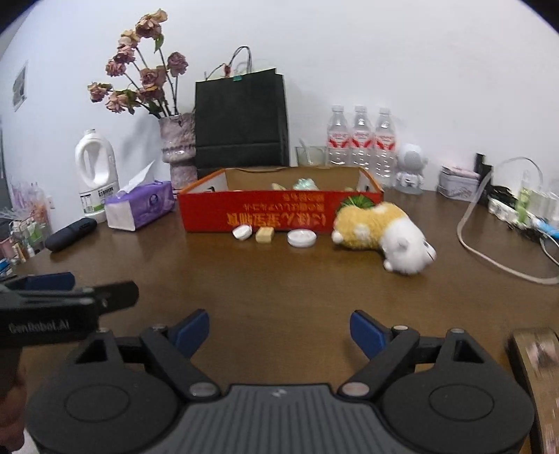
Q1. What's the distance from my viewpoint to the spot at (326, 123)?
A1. 672 millimeters.

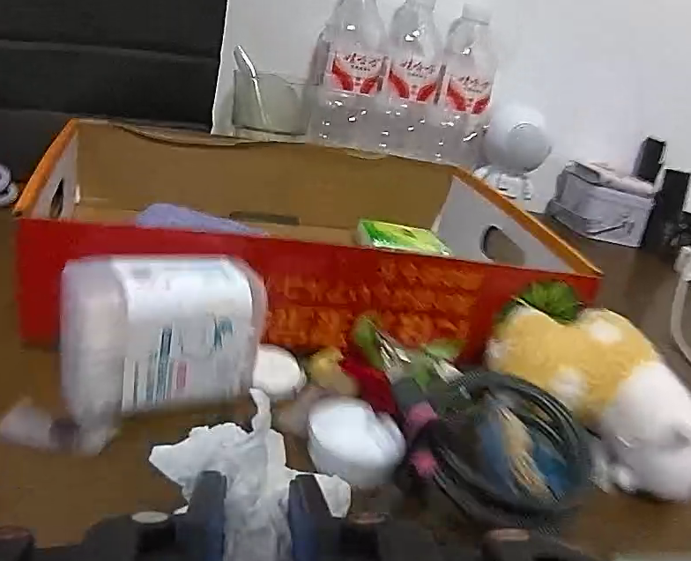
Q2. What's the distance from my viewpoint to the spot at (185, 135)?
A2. 504 millimeters.

